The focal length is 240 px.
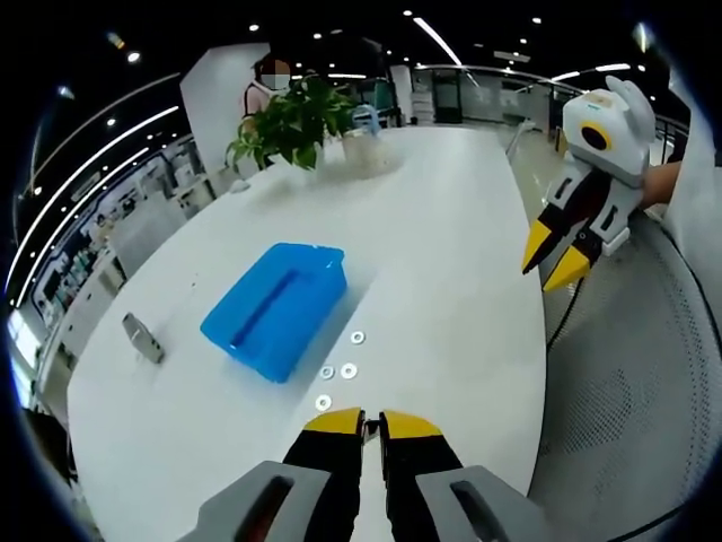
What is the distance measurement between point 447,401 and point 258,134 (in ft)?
2.346

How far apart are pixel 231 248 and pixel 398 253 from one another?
0.374 metres

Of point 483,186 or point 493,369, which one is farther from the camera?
point 483,186

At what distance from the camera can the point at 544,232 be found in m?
0.163

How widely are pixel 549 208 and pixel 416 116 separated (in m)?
6.399

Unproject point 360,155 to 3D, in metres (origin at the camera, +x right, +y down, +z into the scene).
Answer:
(-0.036, -0.370, 0.564)

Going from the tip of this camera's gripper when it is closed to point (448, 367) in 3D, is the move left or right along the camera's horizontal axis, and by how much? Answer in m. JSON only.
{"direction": "right", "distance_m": 0.068}

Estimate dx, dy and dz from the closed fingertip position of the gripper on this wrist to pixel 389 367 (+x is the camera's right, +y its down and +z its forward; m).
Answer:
(0.012, 0.014, 0.109)

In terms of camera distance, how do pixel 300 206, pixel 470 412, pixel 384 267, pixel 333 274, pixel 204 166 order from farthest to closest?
pixel 204 166, pixel 300 206, pixel 384 267, pixel 333 274, pixel 470 412

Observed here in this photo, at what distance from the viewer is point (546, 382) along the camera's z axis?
181mm

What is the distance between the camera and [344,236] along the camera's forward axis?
0.400 m

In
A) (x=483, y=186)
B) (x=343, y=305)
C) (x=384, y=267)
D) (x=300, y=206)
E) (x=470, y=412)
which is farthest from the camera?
(x=300, y=206)

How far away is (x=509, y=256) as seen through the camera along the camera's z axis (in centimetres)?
30.5

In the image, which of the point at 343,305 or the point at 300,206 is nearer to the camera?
the point at 343,305

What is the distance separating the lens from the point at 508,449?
14.6 cm

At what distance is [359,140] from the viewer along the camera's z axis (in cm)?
52.5

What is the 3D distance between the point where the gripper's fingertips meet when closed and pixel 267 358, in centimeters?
12.5

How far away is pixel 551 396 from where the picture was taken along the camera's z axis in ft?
0.553

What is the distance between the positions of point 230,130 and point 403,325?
3.330 m

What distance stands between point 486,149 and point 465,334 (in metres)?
0.881

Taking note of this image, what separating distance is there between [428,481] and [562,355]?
9.32 inches

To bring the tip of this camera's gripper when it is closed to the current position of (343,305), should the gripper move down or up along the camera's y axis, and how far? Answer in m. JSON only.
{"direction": "up", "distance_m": 0.043}

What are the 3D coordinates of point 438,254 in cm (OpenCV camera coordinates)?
(9.2, -5.4, 32.9)

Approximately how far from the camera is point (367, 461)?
0.164m

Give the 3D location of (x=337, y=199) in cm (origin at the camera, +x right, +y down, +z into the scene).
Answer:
(-8.4, -22.0, 52.6)

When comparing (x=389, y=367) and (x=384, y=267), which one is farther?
(x=384, y=267)

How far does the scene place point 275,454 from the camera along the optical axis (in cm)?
17.3
